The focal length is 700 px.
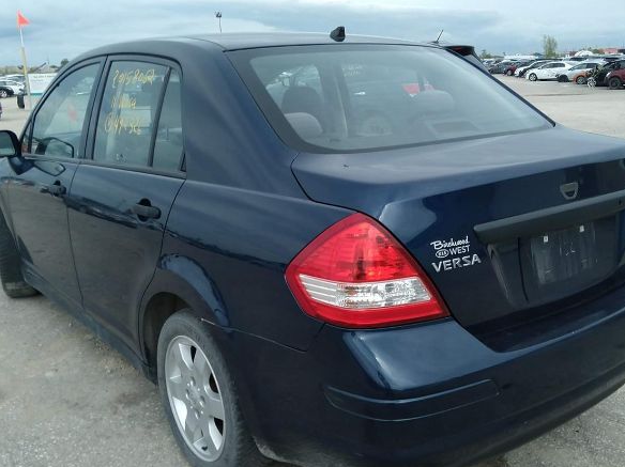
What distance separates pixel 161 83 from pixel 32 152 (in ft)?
5.46

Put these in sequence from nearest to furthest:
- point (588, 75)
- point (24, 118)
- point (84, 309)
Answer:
point (84, 309) → point (24, 118) → point (588, 75)

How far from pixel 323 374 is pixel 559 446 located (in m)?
1.43

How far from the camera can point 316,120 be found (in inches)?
104

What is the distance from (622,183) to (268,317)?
4.54 feet

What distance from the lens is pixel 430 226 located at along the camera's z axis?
2.07m

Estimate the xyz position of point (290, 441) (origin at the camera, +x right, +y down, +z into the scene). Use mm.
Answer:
(-73, 690, 2303)

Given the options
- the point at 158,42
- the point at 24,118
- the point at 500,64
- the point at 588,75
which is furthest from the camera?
the point at 500,64

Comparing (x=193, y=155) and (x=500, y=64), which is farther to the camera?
(x=500, y=64)

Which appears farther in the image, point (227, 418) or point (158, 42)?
point (158, 42)

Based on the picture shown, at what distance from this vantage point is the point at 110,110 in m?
3.44

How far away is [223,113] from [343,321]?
3.23 feet

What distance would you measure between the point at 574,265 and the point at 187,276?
1376 mm

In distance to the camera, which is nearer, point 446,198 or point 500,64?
point 446,198

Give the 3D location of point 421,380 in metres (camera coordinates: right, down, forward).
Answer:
(0.31, 0.42, 1.99)

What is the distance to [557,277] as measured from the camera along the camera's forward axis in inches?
92.4

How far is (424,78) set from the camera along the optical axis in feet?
10.4

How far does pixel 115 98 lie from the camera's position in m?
3.41

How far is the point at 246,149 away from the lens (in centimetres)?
248

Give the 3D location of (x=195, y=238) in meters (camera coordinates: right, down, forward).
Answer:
(-0.43, 0.02, 2.57)

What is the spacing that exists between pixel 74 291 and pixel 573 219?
2635 mm

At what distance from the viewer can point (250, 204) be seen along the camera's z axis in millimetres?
2366

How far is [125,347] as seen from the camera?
132 inches
